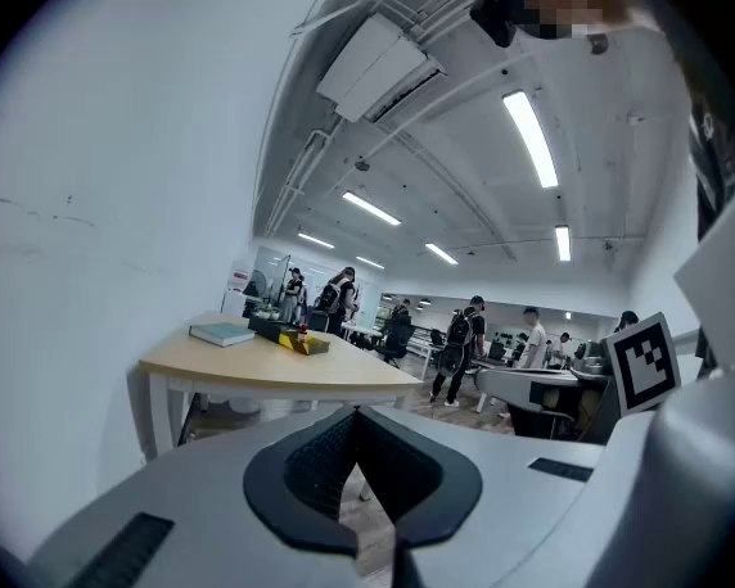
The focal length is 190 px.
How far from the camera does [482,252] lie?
531.9 cm

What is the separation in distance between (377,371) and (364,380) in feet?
0.626

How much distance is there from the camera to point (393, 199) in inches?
170.23

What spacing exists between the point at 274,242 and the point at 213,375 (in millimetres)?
5848

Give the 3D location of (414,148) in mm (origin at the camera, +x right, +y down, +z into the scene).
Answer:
(674, -2057, 2387)

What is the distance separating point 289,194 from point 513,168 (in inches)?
161.54

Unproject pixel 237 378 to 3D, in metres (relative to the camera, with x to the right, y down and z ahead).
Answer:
(-0.343, 0.219, 0.420)

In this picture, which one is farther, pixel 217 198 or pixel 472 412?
pixel 472 412

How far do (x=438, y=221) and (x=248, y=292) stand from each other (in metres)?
5.632

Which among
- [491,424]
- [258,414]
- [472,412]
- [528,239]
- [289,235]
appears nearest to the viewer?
[258,414]

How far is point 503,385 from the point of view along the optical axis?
5.77 inches

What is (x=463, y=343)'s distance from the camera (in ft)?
8.629

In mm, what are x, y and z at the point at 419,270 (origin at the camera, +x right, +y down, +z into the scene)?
(1610, -745, 5934)

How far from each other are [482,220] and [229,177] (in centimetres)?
444.5

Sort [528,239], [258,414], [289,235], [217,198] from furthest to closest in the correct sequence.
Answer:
[289,235], [528,239], [258,414], [217,198]

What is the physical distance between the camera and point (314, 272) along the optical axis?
5622 mm

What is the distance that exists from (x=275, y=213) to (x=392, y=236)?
134.30 inches

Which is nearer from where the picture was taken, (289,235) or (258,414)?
(258,414)

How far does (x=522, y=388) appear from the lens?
0.134 meters

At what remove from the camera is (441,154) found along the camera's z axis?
258.1 cm

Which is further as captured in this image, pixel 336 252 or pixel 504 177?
pixel 336 252

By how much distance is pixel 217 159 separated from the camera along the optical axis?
599 mm

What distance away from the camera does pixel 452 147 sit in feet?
7.821
